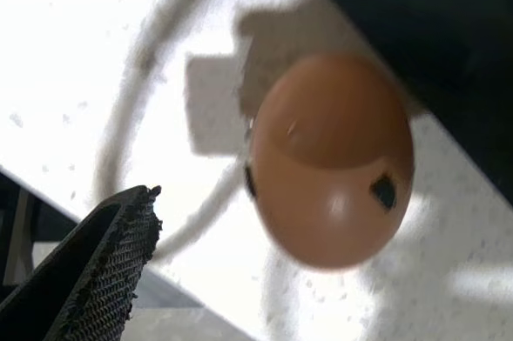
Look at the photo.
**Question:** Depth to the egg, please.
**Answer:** approx. 12.8 centimetres

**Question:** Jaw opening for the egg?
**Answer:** approx. 4.0 centimetres

